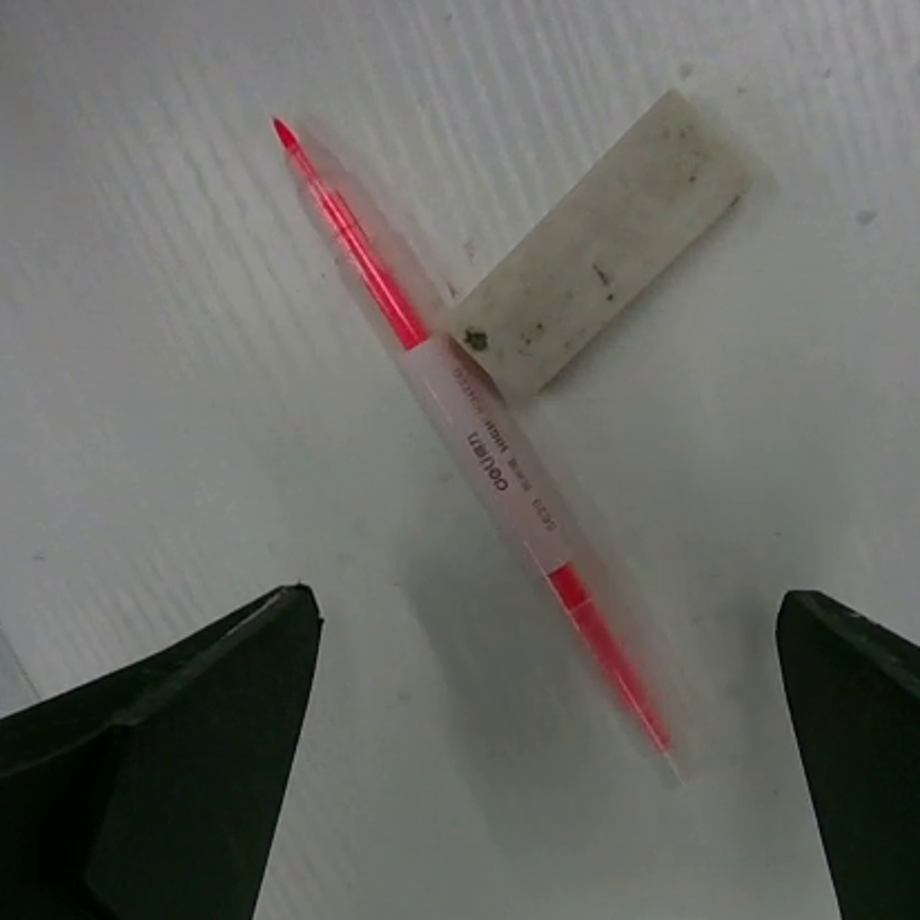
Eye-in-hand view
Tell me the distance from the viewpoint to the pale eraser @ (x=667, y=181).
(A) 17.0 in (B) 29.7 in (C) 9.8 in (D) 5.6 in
(D) 5.6 in
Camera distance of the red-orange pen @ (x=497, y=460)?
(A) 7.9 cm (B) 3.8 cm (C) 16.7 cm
(C) 16.7 cm
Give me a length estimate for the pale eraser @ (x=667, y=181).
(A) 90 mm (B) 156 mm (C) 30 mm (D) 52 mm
(D) 52 mm
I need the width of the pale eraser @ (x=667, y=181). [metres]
0.020 m
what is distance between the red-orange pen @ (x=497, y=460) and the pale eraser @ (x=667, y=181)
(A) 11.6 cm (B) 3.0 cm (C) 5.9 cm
(C) 5.9 cm
